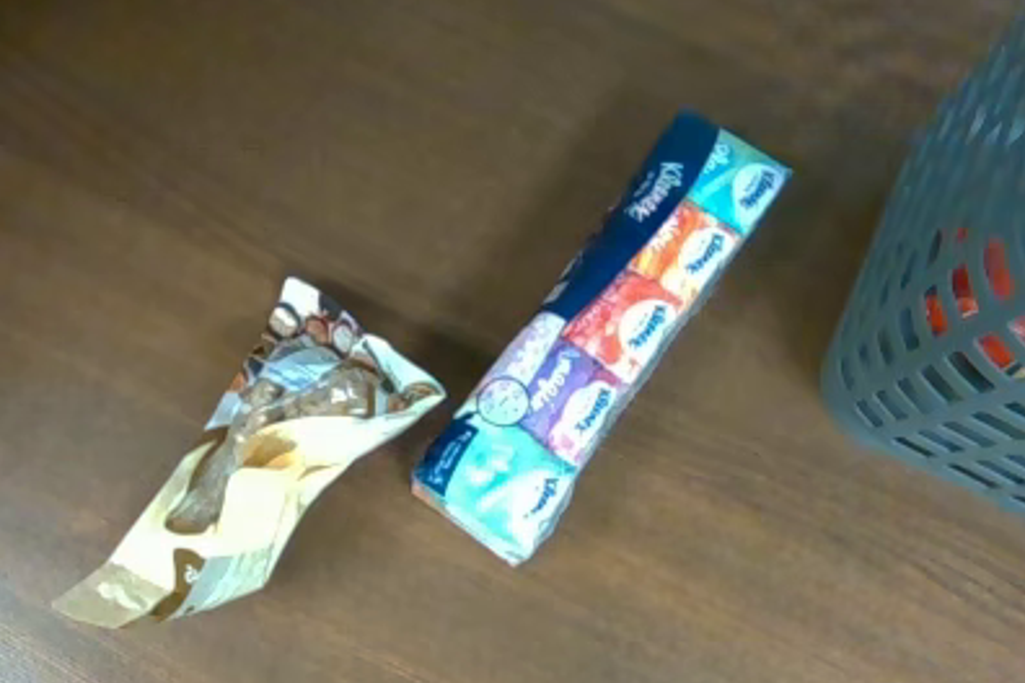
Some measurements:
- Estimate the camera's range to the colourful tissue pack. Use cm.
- It's 41.9 centimeters away.
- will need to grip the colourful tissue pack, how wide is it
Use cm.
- My estimate is 6.6 centimeters.
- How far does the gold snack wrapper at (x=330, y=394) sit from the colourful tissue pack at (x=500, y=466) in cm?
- Roughly 9.5 centimeters.
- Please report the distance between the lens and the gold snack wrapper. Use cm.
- It's about 43.2 centimeters away.
